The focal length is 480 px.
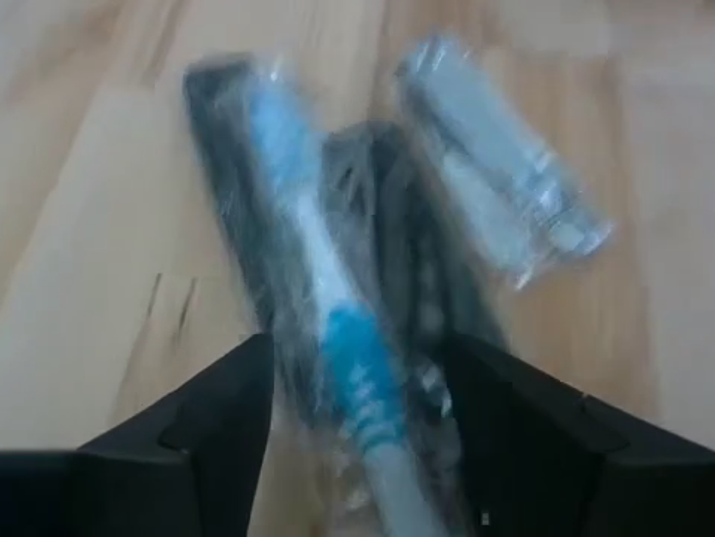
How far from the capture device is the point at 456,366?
0.102 meters

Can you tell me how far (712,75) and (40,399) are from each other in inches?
8.76

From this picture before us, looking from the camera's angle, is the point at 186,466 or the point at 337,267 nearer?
the point at 186,466

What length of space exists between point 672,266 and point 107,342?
0.152m

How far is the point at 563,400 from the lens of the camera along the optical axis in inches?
2.97

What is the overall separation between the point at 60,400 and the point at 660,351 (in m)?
0.151

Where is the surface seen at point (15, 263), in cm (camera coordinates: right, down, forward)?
(-10.0, -0.2, 13.4)

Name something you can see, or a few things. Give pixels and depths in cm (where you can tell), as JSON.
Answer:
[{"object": "clear-wrapped toothbrush", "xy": [322, 299]}, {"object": "clear-wrapped packet", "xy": [499, 164]}, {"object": "dark grey stick", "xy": [404, 224], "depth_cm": 12.7}]

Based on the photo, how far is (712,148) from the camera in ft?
0.493

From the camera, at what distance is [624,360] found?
0.122 metres

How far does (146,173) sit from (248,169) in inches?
1.55

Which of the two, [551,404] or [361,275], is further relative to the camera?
[361,275]

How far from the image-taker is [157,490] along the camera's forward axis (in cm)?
4.5

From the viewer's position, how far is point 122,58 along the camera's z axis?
0.558 ft

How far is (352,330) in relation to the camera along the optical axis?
11.0cm

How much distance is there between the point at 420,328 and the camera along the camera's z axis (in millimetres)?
115

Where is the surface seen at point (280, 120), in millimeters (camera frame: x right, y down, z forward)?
(-22, -43, 138)

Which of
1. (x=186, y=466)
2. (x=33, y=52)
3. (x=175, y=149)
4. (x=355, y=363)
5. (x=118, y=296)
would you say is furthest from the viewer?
(x=33, y=52)
